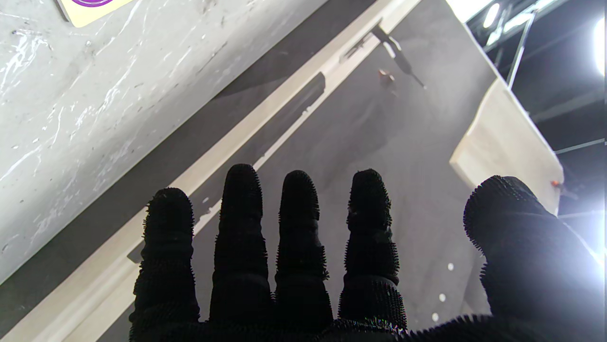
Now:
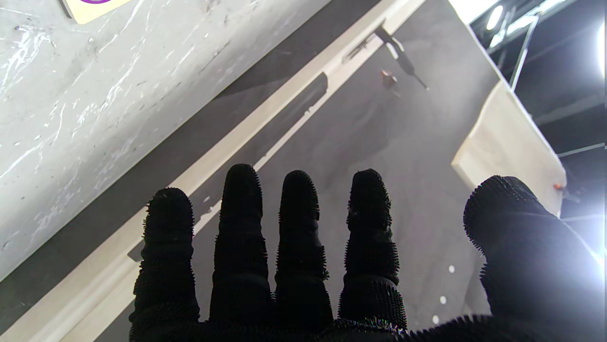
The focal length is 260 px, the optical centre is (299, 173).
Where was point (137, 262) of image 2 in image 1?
[137, 263]
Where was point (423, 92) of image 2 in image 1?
[420, 91]
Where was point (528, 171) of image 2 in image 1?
[526, 169]
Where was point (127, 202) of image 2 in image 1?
[126, 203]
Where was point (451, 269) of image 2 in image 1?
[450, 266]
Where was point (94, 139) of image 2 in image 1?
[92, 142]
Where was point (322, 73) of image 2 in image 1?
[320, 73]
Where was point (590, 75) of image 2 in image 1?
[588, 72]
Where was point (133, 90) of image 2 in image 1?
[131, 92]
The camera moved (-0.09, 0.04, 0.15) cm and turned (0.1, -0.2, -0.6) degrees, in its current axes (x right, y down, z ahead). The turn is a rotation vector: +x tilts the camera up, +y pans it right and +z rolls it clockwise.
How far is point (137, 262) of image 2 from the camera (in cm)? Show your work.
Same point in image 1: (137, 263)
Lens distortion: small
With the camera's turn undone = (137, 263) rotated by (-0.1, 0.2, 0.6) degrees = (137, 262)
Shift in x = 137 − 137 = 0 px, too small to triangulate
Depth by eye ≈ 43.1 cm
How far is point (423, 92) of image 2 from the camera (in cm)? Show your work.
Same point in image 1: (420, 91)
Lens distortion: small
With the camera's turn undone = (420, 91) rotated by (-0.1, 0.2, 0.6) degrees = (422, 93)
Shift in x = 422 − 423 = -1 px, too small to triangulate
Depth by eye ≈ 82.5 cm
